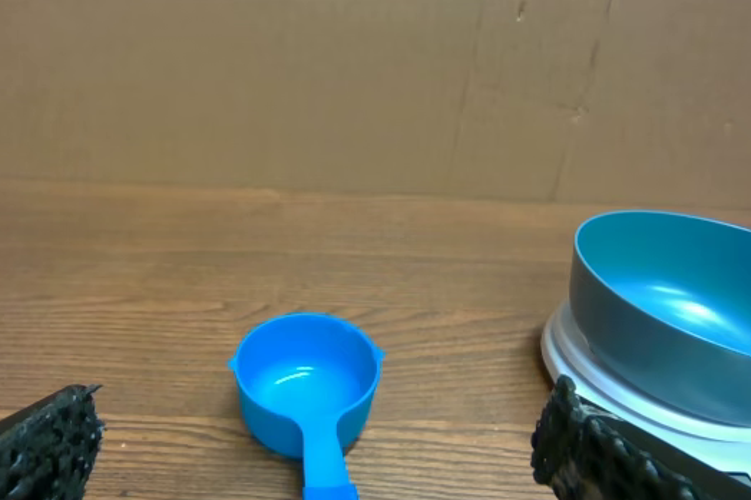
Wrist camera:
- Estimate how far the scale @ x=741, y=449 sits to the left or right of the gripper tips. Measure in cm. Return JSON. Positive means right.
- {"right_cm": 23.5}
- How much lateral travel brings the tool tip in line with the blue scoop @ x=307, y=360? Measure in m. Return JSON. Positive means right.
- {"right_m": -0.013}
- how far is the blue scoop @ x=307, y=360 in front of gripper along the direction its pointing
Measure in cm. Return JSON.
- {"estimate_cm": 18.4}
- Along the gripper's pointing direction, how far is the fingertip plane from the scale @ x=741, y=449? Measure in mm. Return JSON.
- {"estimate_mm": 114}
